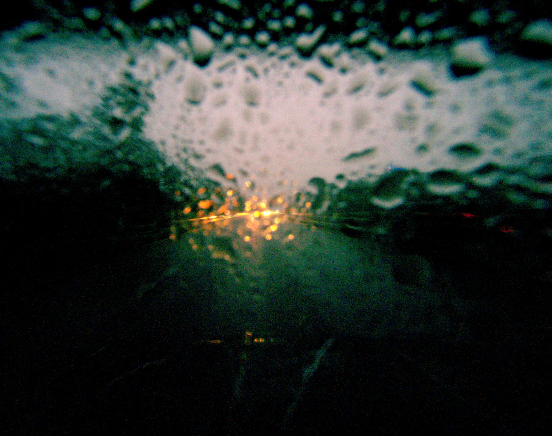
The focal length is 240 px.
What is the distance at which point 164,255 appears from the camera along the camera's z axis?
32.1 ft

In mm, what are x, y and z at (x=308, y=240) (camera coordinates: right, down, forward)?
(1711, 1237, 13723)

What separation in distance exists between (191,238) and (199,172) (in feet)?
111

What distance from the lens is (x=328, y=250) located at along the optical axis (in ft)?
33.4

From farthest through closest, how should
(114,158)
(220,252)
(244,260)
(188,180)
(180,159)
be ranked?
(188,180) → (180,159) → (114,158) → (220,252) → (244,260)

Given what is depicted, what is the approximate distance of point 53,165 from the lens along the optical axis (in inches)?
1913

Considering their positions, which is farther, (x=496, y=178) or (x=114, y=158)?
(x=496, y=178)

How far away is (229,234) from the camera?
1839cm

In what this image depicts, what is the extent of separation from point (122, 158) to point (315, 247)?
2657 cm

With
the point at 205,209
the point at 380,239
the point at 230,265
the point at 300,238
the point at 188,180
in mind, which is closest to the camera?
the point at 230,265

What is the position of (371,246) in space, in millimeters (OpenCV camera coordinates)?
(4075, 1230, 11001)

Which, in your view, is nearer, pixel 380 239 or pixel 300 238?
pixel 380 239

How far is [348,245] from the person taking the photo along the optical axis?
1153cm

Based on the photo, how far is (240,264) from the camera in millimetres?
7686

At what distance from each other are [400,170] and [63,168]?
7751 cm

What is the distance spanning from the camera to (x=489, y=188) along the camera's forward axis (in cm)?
6909

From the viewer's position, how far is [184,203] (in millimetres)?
46418

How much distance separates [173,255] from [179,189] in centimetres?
3776

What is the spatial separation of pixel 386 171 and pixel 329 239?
226 ft

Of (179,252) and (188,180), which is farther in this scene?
(188,180)

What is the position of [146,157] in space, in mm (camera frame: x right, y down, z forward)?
(-14391, -6709, 25549)

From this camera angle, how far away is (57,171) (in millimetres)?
39360

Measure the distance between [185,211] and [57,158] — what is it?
937 inches
